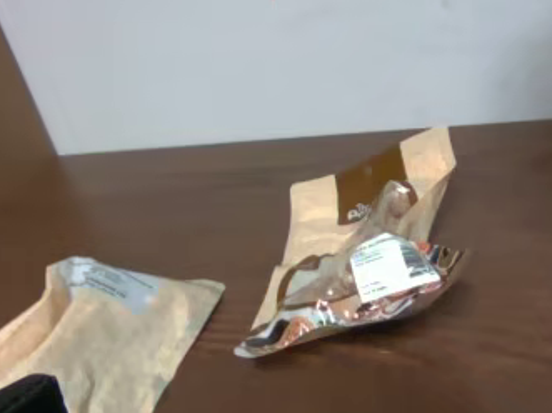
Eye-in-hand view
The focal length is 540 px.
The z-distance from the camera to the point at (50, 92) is 73 cm.
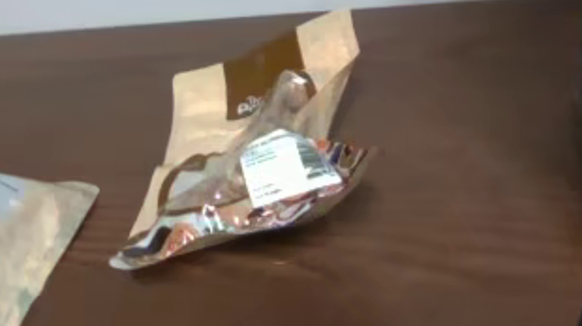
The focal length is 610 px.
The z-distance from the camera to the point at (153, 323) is 32 cm.
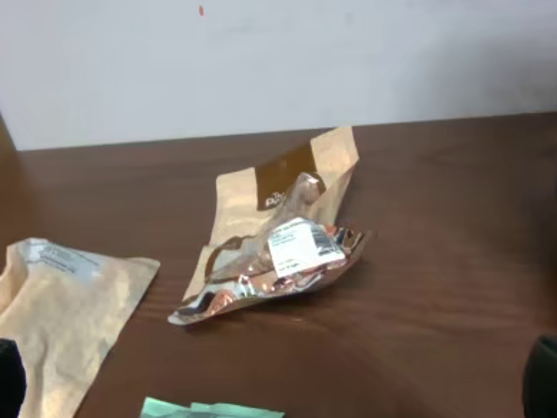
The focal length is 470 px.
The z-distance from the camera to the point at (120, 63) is 62 cm.
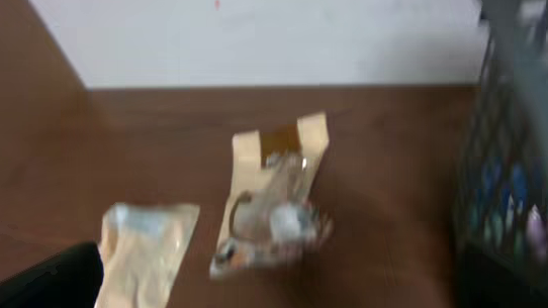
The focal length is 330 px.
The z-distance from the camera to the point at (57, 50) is 63 cm.
